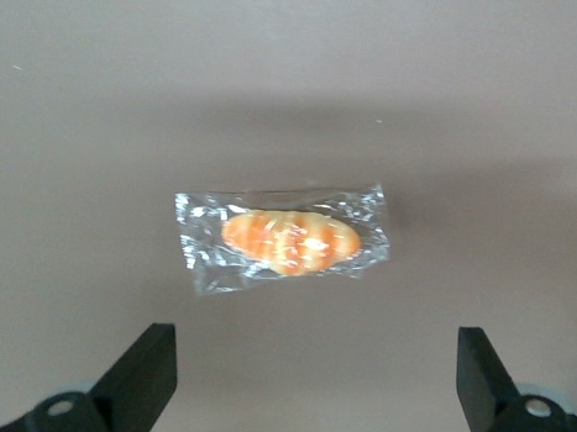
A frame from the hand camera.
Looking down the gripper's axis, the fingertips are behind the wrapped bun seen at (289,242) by 0.28 m.
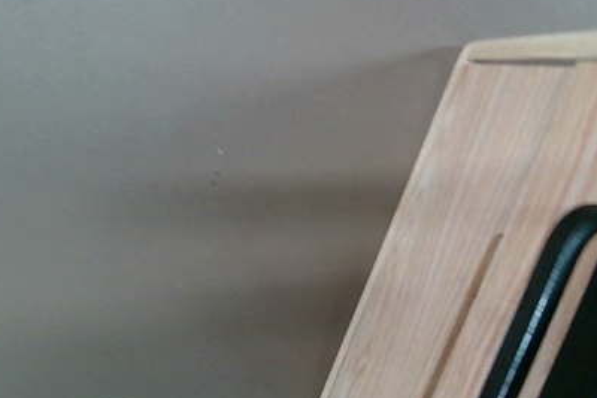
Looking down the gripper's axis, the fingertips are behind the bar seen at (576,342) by 0.04 m.
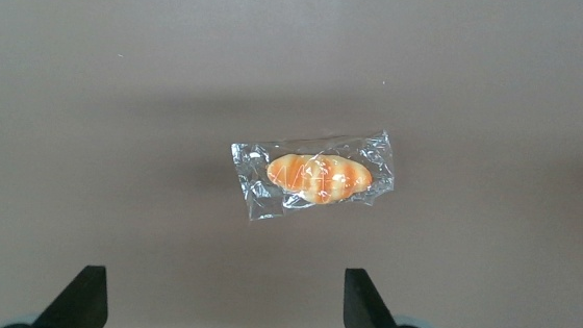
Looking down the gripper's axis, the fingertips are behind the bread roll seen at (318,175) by 0.33 m.
